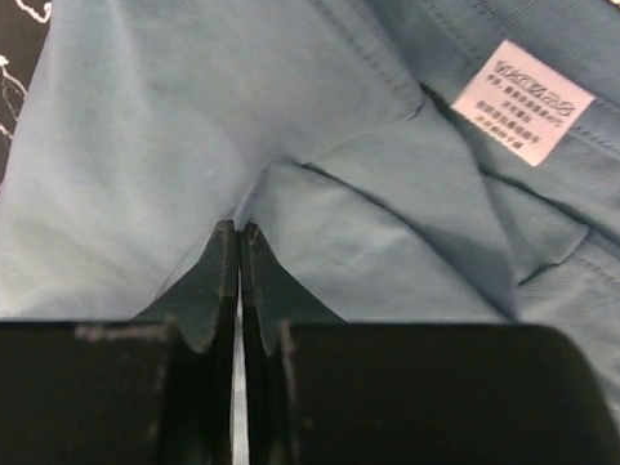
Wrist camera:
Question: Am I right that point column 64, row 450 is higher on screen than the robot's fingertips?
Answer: No.

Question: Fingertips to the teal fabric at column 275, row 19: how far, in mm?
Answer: Around 61 mm, I'd say.

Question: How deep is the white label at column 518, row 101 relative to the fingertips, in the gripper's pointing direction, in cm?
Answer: Something like 0.6 cm.

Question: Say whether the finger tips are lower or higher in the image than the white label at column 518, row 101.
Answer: In the image, the finger tips appear lower than the white label at column 518, row 101.

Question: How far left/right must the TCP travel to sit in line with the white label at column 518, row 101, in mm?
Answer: About 66 mm to the right, I think.

